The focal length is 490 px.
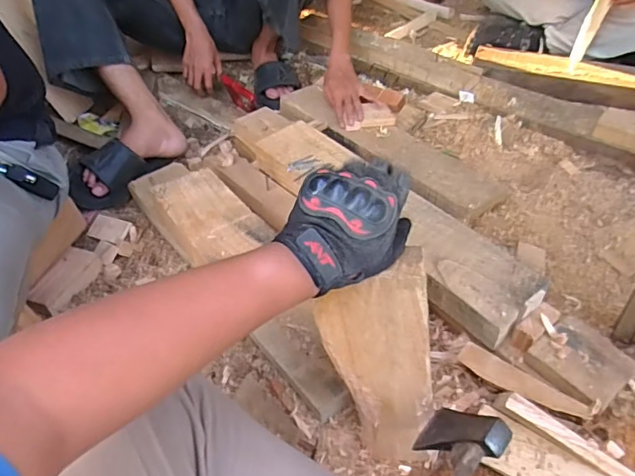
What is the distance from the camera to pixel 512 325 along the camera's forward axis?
66.7 centimetres

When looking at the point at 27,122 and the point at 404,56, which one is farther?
the point at 404,56

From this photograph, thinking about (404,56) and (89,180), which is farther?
(404,56)

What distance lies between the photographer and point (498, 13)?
1480mm

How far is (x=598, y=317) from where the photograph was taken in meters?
0.739

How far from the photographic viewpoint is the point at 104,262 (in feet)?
2.935

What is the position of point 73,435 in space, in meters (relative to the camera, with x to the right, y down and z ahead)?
(-0.149, 0.121, 0.300)

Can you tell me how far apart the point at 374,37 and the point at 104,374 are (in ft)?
4.087

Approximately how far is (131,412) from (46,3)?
3.157 feet

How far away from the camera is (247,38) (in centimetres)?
129.4

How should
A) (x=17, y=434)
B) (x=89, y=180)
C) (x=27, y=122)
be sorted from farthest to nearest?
(x=89, y=180)
(x=27, y=122)
(x=17, y=434)

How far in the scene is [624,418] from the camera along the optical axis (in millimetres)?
640

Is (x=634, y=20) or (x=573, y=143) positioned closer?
(x=573, y=143)

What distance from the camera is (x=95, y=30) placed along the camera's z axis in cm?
96.8

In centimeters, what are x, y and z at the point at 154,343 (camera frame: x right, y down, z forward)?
(-11.2, 7.2, 33.8)

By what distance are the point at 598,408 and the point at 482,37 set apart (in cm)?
112.1

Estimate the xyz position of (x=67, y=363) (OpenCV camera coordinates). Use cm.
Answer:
(-15.3, 7.6, 30.0)

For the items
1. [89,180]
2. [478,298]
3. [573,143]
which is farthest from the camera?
[573,143]

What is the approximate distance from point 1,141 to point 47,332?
53.3 centimetres

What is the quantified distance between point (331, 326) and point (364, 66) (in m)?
0.990

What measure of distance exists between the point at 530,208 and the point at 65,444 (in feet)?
3.001

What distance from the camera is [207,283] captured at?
371mm

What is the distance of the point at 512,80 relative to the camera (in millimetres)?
1303
